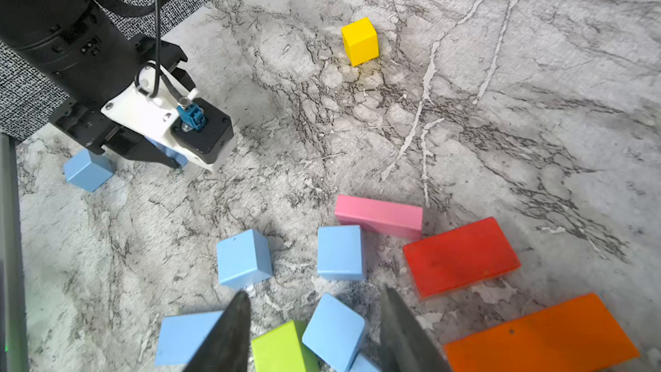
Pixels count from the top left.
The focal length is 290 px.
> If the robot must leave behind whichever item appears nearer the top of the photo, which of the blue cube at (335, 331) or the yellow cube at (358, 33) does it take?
The blue cube.
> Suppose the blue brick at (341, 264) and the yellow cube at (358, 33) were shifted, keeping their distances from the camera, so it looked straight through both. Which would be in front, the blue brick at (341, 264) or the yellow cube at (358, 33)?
The blue brick.
